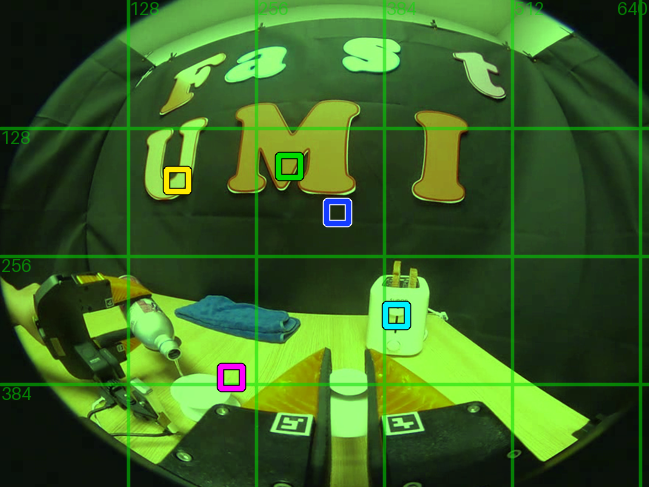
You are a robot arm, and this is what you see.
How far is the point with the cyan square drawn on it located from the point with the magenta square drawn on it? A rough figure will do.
~35 centimetres

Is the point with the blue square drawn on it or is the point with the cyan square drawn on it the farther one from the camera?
the point with the blue square drawn on it

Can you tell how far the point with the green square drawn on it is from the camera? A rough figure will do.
The point with the green square drawn on it sits about 63 centimetres away.

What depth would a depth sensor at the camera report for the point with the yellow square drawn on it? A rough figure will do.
It's 68 centimetres away.

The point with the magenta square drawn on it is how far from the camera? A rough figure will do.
It's 35 centimetres away.

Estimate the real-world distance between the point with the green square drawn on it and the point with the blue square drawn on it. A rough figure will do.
About 20 centimetres.

